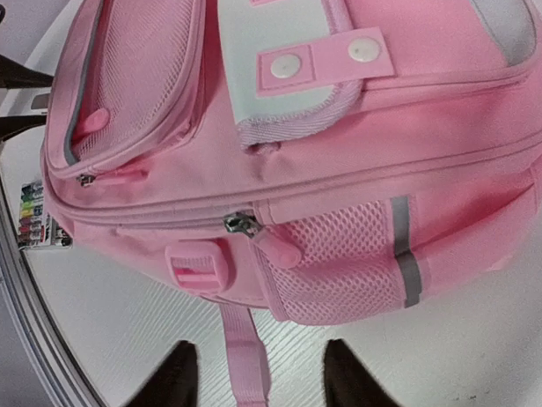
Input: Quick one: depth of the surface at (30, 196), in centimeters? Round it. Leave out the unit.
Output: 36
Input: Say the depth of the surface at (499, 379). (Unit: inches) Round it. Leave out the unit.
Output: 6
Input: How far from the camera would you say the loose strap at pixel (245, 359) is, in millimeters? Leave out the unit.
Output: 226
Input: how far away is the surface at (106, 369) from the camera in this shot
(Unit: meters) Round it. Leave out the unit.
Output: 0.28
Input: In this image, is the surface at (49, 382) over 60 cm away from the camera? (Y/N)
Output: N
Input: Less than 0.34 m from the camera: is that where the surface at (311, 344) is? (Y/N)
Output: Y
